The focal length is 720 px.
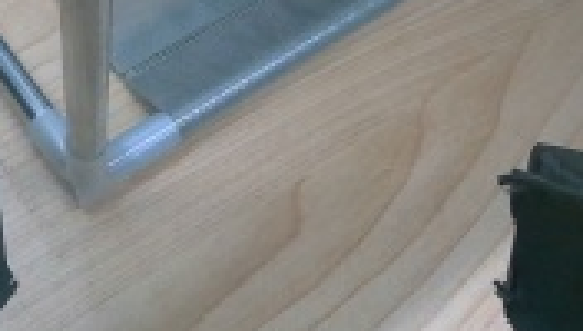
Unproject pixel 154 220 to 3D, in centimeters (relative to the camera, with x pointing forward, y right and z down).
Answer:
(20.2, -3.9, 1.6)

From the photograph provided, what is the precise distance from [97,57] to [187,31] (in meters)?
0.093

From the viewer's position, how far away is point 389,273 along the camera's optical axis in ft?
0.697

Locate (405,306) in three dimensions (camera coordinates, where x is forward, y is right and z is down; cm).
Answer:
(20.9, 3.2, 4.1)

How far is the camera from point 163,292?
0.634 feet

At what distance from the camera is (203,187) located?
210mm

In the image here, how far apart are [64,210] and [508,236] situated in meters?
0.134

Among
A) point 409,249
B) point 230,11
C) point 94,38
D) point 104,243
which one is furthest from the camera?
point 230,11

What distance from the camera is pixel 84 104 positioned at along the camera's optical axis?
155 millimetres

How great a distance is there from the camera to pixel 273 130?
22.4cm

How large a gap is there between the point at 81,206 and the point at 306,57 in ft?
0.289

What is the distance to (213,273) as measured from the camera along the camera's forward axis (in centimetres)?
19.9

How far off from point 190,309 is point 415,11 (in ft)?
0.436

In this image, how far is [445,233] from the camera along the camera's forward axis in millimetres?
223

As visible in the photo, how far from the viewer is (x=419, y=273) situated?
215 mm

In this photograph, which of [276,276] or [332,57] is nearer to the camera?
[276,276]

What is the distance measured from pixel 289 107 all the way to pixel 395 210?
0.150 ft

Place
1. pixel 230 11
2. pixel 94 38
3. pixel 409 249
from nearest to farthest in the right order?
pixel 94 38, pixel 409 249, pixel 230 11

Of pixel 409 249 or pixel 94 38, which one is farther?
pixel 409 249

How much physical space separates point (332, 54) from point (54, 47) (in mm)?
90

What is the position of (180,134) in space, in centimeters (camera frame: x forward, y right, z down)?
(20.9, -3.3, -0.9)

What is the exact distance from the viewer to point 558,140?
24.8cm

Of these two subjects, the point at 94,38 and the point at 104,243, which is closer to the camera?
the point at 94,38
